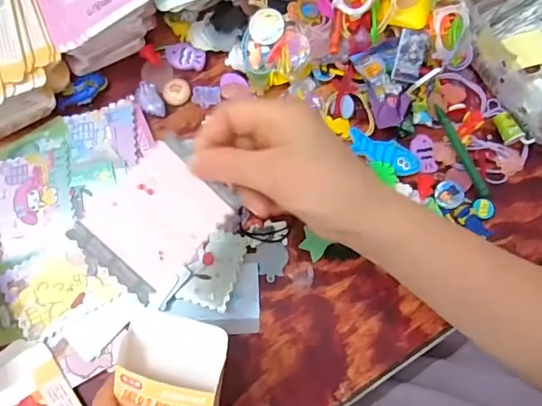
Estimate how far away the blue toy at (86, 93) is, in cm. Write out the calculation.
Edges: (58, 96), (108, 84)
Real size ≈ 4.5 cm
Size in pixels = √((108 - 58)² + (96 - 84)²) = 51 px
Focal length ≈ 470 px
Distance from the camera = focal length · real size / size in pixels = 470 · 4.5 / 51 = 41.5 cm
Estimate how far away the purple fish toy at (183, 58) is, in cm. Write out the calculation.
Edges: (165, 56), (206, 57)
Real size ≈ 3.7 cm
Size in pixels = √((206 - 165)² + (57 - 56)²) = 41 px
Distance from the camera = focal length · real size / size in pixels = 470 · 3.7 / 41 = 42.4 cm
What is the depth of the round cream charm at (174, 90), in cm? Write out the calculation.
Edges: (161, 92), (191, 92)
Real size ≈ 2.6 cm
Size in pixels = 191 - 161 = 30 px
Distance from the camera = focal length · real size / size in pixels = 470 · 2.6 / 30 = 40.7 cm
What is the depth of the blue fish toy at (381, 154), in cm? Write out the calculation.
Edges: (349, 133), (420, 170)
Real size ≈ 6.9 cm
Size in pixels = √((420 - 349)² + (170 - 133)²) = 80 px
Distance from the camera = focal length · real size / size in pixels = 470 · 6.9 / 80 = 40.5 cm
